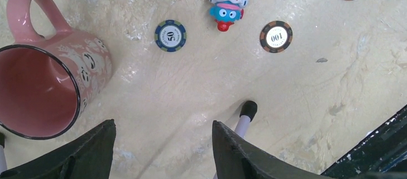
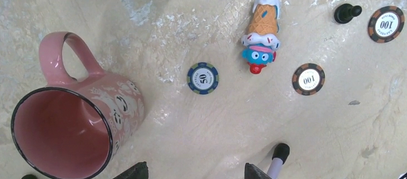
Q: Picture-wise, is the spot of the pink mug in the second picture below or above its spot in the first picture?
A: Below.
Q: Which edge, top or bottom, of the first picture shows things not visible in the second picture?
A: Bottom.
